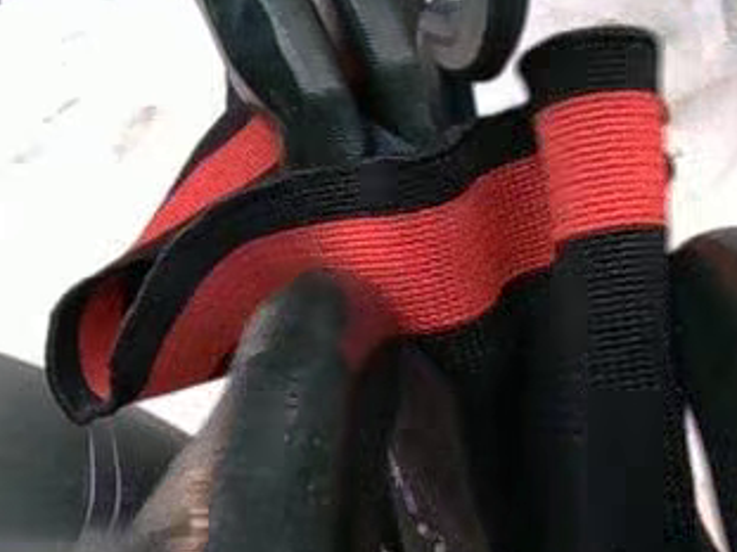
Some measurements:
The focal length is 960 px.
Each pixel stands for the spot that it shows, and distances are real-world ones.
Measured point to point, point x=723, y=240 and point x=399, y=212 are 3.2 cm apart.
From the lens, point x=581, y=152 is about 8.7 cm away.
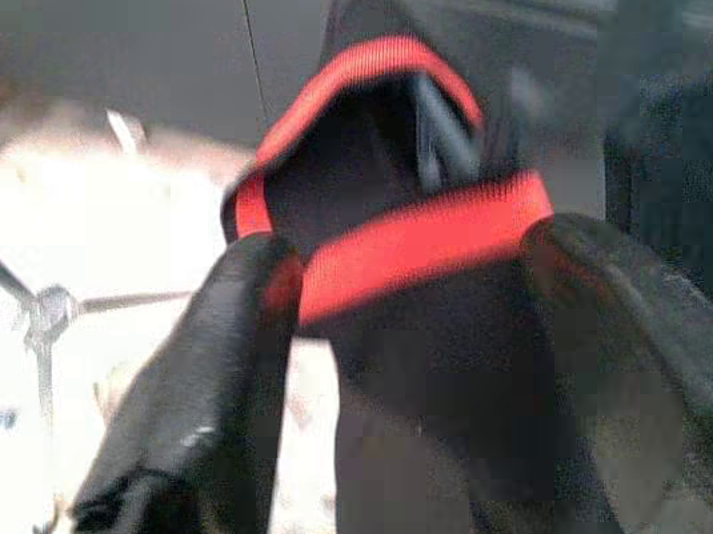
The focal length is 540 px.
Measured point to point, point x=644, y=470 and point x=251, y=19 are 66.2 cm apart.
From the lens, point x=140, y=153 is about 115.8 cm away.
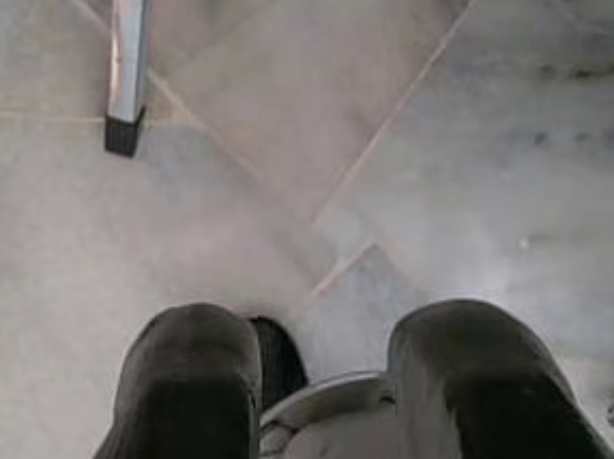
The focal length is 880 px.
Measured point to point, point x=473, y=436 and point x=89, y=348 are 58.1 cm apart.
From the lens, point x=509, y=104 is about 66.1 cm away.
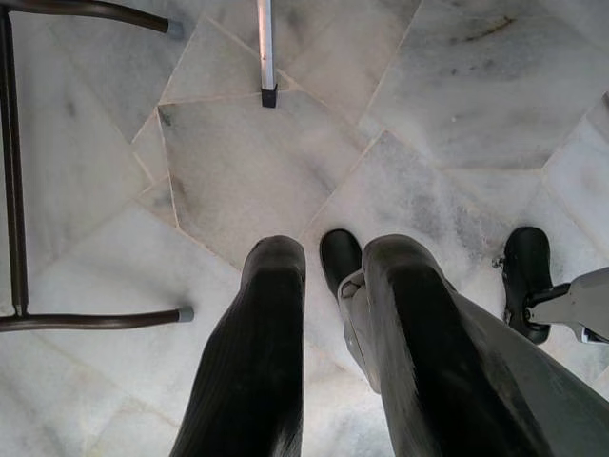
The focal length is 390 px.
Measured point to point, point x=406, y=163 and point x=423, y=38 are 20.8 cm apart.
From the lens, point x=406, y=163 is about 64.0 cm away.
